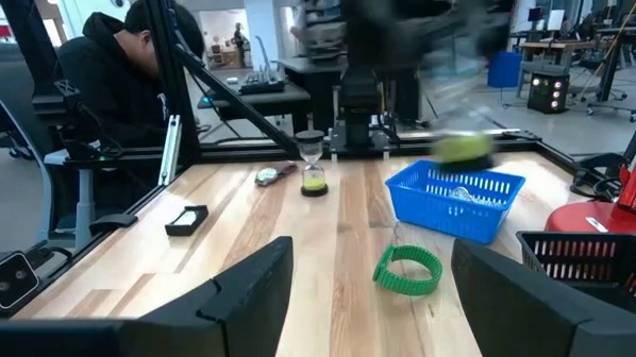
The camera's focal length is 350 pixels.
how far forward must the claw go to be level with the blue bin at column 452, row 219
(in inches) 12 in
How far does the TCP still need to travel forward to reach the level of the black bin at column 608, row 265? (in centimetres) 19 cm
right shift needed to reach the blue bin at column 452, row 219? yes
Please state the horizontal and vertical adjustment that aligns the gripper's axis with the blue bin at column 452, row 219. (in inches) 5 in to the right / 5 in down
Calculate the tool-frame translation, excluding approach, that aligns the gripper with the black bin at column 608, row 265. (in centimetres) 25 cm to the right / 13 cm down
